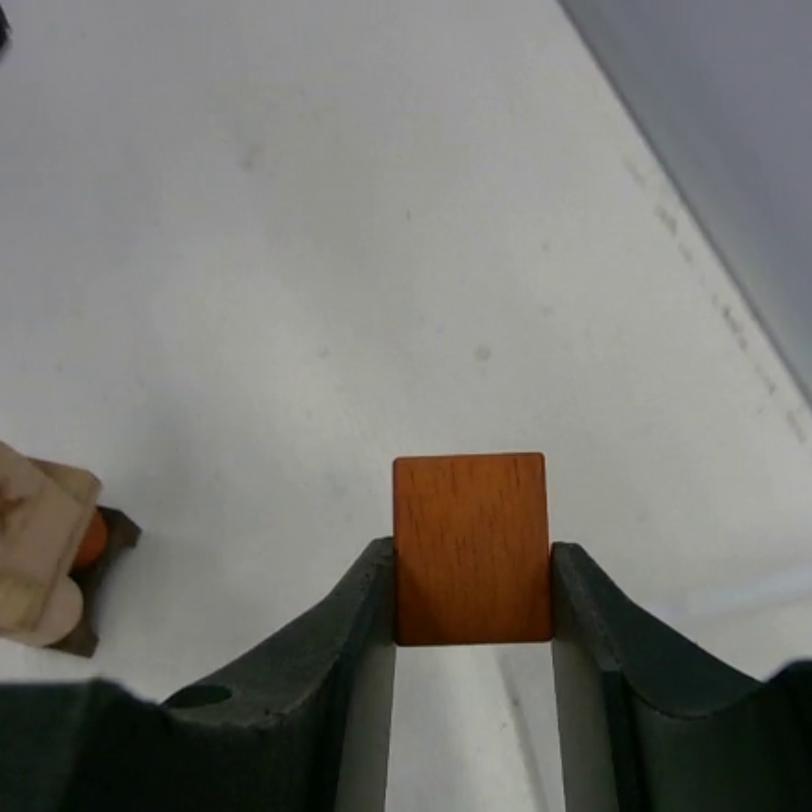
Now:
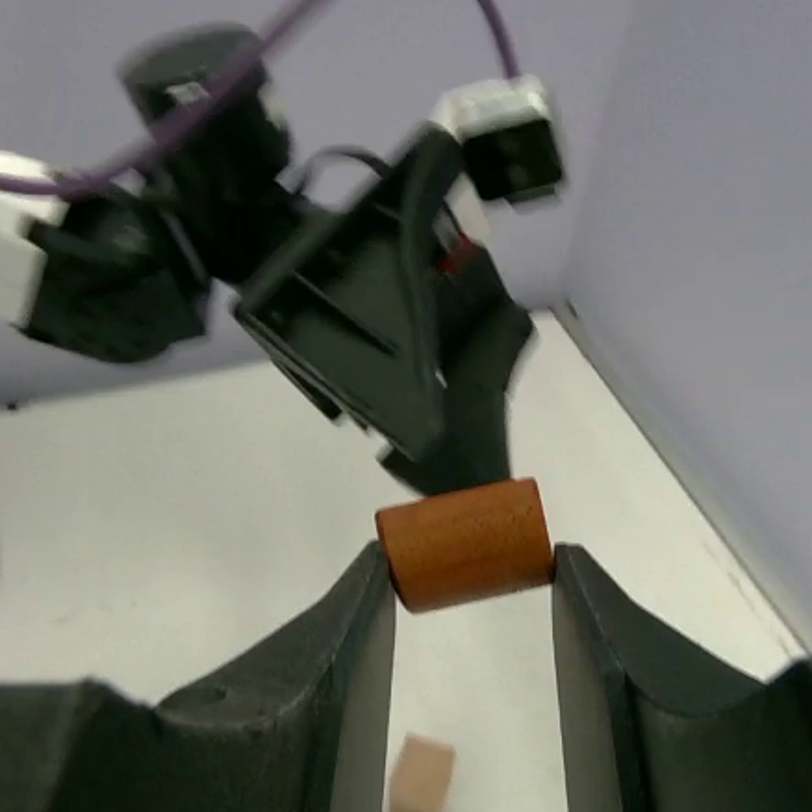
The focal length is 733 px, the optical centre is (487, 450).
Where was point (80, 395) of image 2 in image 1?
out of view
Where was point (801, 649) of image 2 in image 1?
[741, 386]
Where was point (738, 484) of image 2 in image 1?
[690, 153]
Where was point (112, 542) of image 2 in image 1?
out of view
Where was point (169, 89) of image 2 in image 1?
out of view
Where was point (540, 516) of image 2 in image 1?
moved
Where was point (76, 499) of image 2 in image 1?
out of view
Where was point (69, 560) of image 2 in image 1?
out of view
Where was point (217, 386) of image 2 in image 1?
out of view
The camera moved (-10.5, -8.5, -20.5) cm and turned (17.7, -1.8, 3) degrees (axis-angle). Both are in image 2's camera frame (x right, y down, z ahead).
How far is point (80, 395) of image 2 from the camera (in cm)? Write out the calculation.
In image 1: out of view, so can't triangulate
Depth by eye ≈ 77.8 cm
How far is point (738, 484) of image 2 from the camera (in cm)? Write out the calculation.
In image 1: (690, 153)
Lens distortion: small
Without the rotation = (690, 153) rotated by (-17.7, 1.8, -3) degrees = (690, 383)
Parallax in y = 383 - 484 = -101 px
Pixels from centre = 383 - 450 = -67 px
Depth = (focal length · move down - pixels from centre · move ahead) / parallax = (733 · (-8.5) - (-67) · (-20.5)) / (-101) = (-6230.5 - 1373.5) / (-101) = -7604 / (-101) = 75.3 cm
